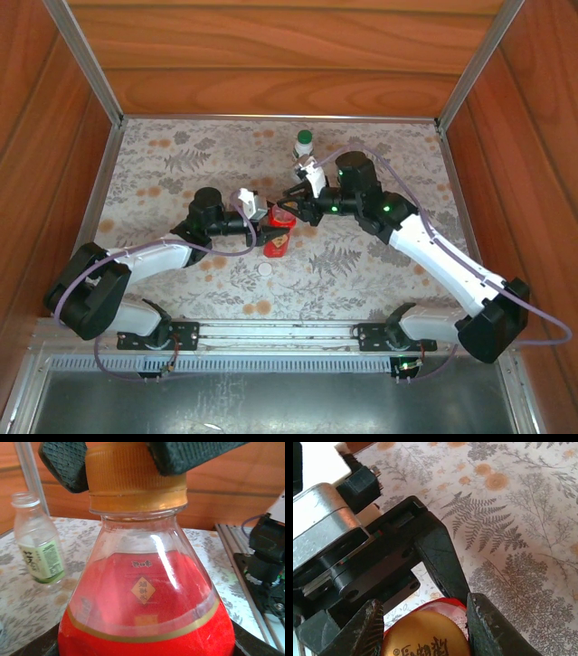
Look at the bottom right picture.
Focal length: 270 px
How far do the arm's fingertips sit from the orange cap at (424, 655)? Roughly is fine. 2 cm
